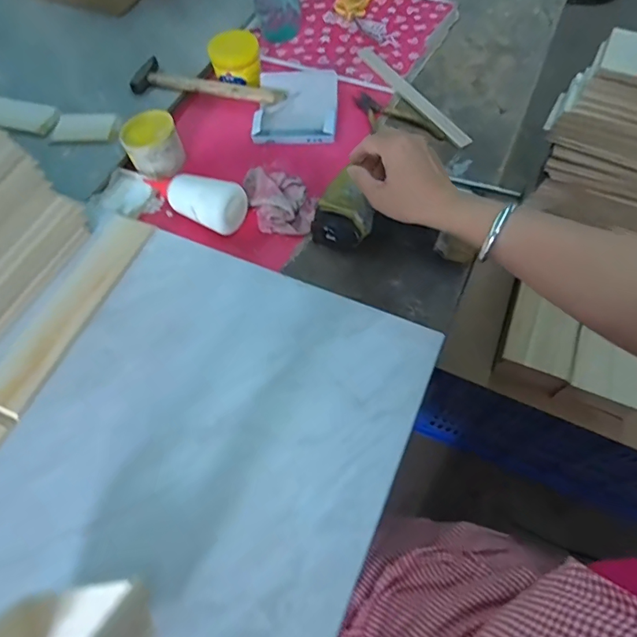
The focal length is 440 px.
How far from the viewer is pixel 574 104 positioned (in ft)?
2.211

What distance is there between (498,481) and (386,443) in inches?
27.91

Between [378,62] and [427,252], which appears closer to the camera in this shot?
[427,252]

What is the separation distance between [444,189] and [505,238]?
0.080 m

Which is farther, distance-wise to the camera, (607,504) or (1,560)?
(607,504)

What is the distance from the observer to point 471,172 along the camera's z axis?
0.625 metres

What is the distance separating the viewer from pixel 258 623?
1.238 feet

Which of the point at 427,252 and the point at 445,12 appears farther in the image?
the point at 445,12

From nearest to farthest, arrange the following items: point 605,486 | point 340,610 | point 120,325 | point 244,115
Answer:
point 340,610
point 120,325
point 244,115
point 605,486

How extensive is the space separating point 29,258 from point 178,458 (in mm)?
312

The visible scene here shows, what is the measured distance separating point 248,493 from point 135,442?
133 mm

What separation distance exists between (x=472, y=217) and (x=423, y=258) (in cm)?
12.8

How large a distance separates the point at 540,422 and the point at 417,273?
0.501m

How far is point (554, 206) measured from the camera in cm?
81.5

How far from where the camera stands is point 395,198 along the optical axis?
0.447 metres

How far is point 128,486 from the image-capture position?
431mm

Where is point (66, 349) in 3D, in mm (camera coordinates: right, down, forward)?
(-290, 36, 507)

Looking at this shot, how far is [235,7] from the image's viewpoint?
83.7cm

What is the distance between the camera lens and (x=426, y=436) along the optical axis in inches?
41.10

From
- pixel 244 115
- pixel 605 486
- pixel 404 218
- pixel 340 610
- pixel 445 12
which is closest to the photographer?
pixel 340 610

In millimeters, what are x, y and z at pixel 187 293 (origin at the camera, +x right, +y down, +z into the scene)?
(-153, -29, 518)

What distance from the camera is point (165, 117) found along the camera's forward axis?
0.619 meters

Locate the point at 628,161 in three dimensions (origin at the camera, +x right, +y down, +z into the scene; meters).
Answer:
(0.486, -0.246, 0.693)
